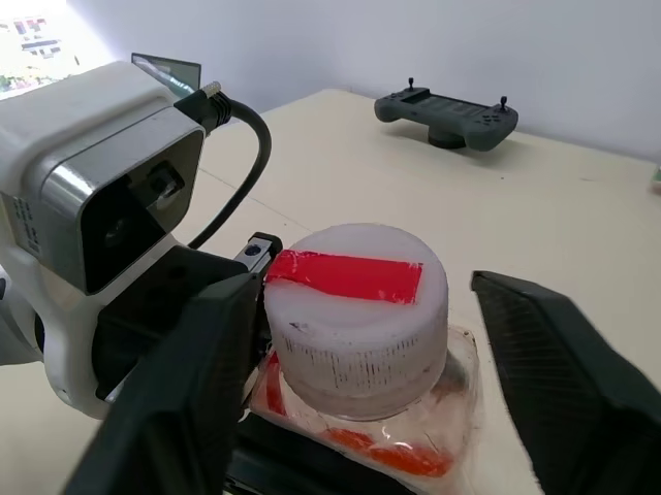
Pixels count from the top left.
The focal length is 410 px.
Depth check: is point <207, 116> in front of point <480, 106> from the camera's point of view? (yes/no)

yes

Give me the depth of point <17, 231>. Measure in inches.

3.7 inches

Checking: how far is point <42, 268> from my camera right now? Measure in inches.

4.0 inches

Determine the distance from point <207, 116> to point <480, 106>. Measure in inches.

21.9 inches

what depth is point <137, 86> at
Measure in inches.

4.0 inches

